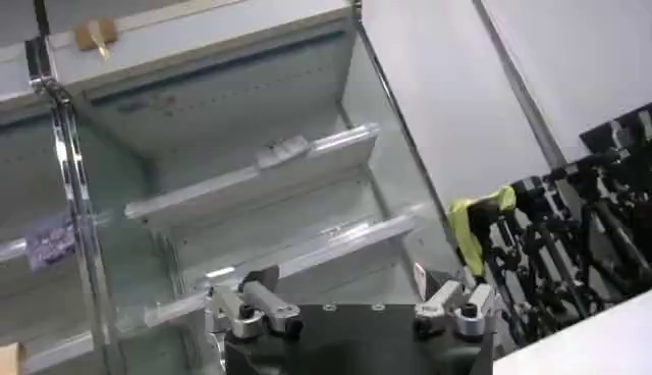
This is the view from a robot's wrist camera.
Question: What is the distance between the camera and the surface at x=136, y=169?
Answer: 1345 millimetres.

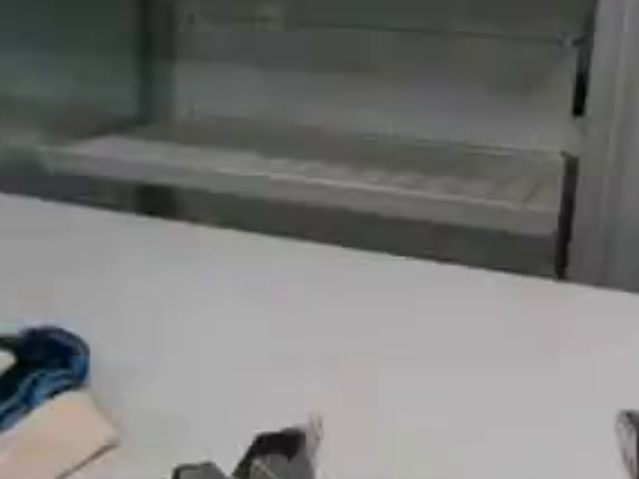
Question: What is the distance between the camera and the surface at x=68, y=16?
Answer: 1437 millimetres.

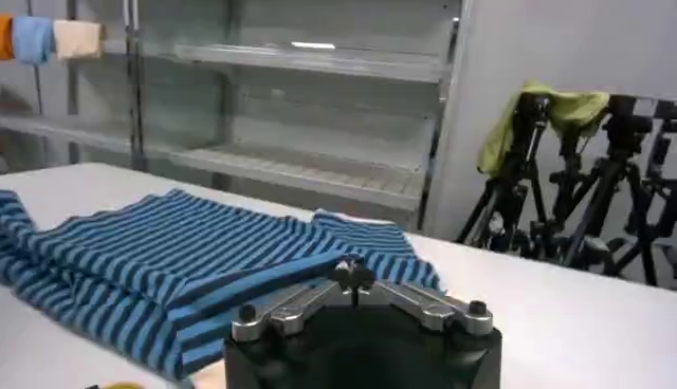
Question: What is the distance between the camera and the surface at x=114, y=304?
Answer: 311 millimetres.

